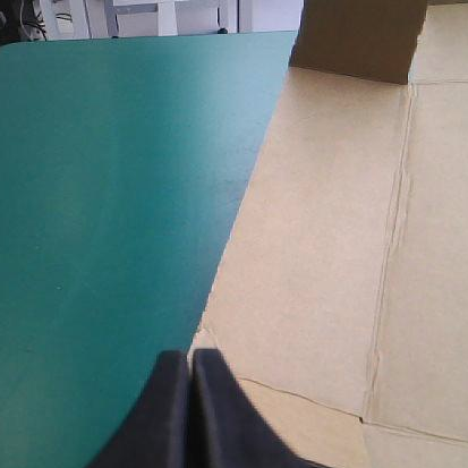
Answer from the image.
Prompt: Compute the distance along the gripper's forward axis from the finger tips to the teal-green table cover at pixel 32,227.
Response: 314 mm.

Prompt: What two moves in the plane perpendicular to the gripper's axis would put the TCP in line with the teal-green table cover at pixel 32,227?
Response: Left 119 mm / down 71 mm.

